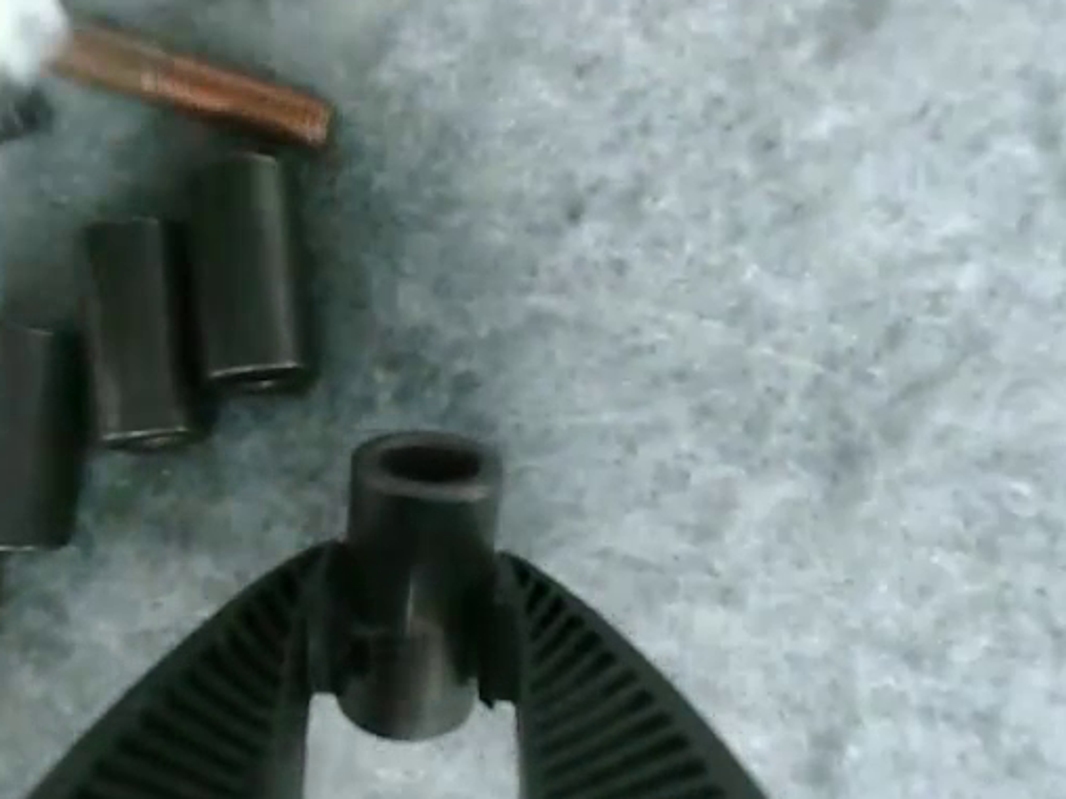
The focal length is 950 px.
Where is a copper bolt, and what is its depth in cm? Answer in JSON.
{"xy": [104, 59], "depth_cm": 15.7}
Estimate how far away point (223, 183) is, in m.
0.15
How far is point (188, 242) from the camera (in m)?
0.15
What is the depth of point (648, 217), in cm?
15.4
